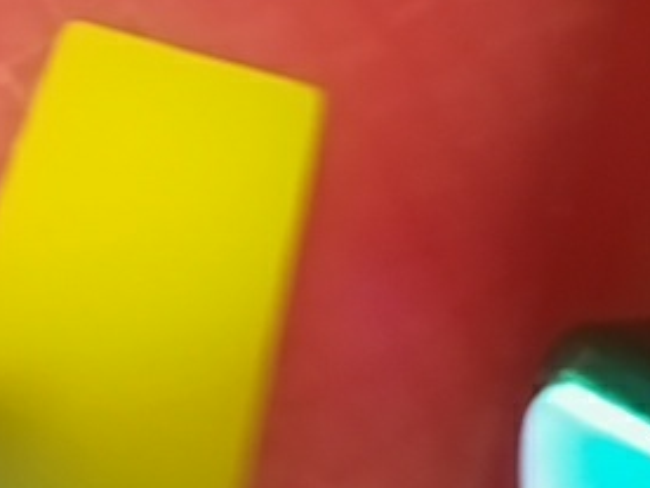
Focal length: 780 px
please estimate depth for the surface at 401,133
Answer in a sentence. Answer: The estimated depth of the surface at 401,133 from the camera is 9.1 cm.
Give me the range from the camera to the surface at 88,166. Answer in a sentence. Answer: The camera sees the surface at 88,166 at a depth of 8.1 cm.
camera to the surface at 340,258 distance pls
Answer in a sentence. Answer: The surface at 340,258 lies at roughly 9.1 cm from the camera.
